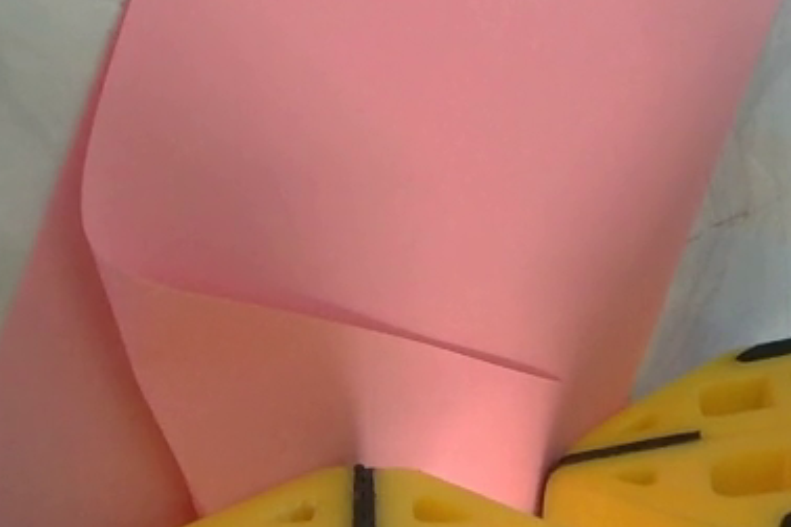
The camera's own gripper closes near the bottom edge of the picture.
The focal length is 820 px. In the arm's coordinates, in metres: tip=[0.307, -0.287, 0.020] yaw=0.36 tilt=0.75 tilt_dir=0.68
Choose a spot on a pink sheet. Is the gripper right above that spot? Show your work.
Pink sheet: pixel (473, 53)
Spot straight below the gripper: (349, 502)
Error right in the picture: about 0.018 m
Error up in the picture: about 0.050 m
Picture right, in the arm's axes = (cos(yaw), sin(yaw)) = (cos(0.36), sin(0.36)) = (0.936, 0.352)
Picture up, in the arm's axes = (-sin(yaw), cos(yaw)) = (-0.352, 0.936)
Move = error right * picture right + error up * picture up = 0.018 * (0.936, 0.352) + 0.050 * (-0.352, 0.936) = (-0.001, 0.053) m
Goal = tip + move = (0.307, -0.287) + (-0.001, 0.053) = (0.306, -0.234) m
Length of the move = sqrt((-0.001)^2 + 0.053^2) = 0.053 m
Lined up (within 0.02 m)? 0.053 >= 0.02, so no
